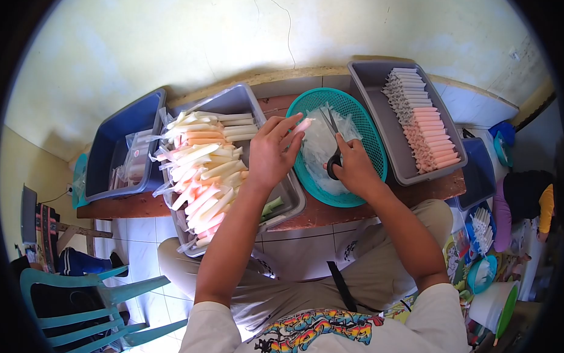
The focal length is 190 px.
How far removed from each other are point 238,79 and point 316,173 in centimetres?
40.9

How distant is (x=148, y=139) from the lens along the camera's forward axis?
0.41 metres

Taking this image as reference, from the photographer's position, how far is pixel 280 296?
419mm

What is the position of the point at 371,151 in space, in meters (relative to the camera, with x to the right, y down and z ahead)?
(0.236, -0.066, 0.448)

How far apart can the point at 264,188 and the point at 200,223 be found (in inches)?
6.95

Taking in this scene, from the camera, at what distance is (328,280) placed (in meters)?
0.46

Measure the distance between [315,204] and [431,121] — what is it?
43.3 cm

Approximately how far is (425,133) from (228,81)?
0.64 metres

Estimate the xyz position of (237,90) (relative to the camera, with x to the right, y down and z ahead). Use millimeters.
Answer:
(-123, -240, 470)

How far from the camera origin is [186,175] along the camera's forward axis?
15.23 inches

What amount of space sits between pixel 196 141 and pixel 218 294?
14.36 inches

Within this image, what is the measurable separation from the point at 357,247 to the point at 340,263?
0.12m

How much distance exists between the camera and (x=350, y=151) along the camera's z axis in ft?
1.21

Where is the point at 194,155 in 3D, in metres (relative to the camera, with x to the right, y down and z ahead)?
(-0.201, -0.049, 0.397)

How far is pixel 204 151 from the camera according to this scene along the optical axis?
40.1 cm

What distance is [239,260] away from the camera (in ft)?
0.98

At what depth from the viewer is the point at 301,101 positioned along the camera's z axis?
1.532 ft

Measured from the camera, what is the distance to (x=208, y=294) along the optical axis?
10.71 inches
